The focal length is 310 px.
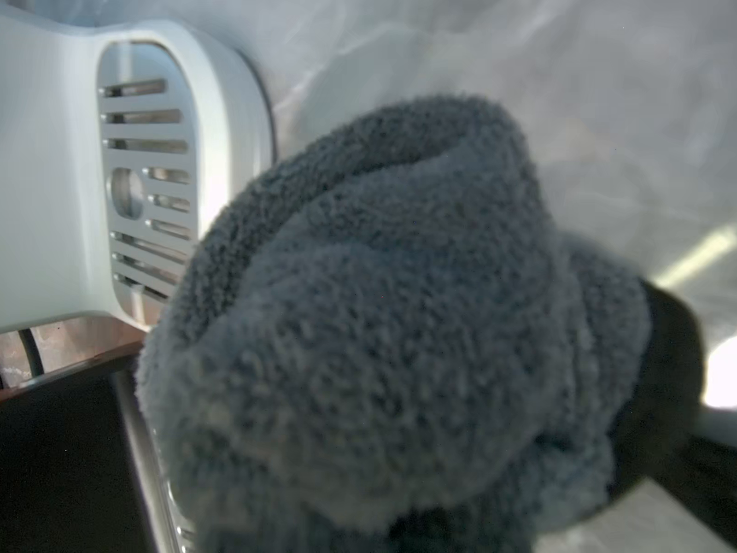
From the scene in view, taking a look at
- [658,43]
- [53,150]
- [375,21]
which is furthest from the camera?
[53,150]

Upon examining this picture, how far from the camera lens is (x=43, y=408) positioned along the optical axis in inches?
4.69

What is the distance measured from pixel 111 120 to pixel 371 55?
10.3cm

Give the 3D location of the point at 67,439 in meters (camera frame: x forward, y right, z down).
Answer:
(0.123, -0.126, 0.063)

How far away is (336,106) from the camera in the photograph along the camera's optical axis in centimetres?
9.3

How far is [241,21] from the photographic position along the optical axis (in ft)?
0.340

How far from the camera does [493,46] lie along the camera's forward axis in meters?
0.073

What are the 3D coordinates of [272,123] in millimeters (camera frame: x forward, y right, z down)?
(104, -33, -49)

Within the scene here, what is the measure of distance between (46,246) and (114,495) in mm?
104

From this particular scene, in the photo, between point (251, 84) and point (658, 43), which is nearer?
point (658, 43)

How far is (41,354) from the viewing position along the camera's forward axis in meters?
0.281

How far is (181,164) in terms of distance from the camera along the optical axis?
96 mm

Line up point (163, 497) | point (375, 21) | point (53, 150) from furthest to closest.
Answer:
1. point (163, 497)
2. point (53, 150)
3. point (375, 21)

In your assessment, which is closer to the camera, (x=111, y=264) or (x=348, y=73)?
(x=348, y=73)

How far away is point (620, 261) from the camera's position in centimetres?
7.0

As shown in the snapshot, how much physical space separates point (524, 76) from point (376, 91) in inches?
1.46

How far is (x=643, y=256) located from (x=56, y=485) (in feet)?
0.677

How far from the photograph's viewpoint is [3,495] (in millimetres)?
107

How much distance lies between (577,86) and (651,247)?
1.37 inches

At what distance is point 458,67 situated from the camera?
0.252 ft

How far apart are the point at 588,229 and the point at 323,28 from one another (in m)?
0.088

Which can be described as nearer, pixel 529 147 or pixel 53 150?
pixel 529 147

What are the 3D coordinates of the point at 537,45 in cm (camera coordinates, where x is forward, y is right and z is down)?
(6.9, 3.7, -4.7)
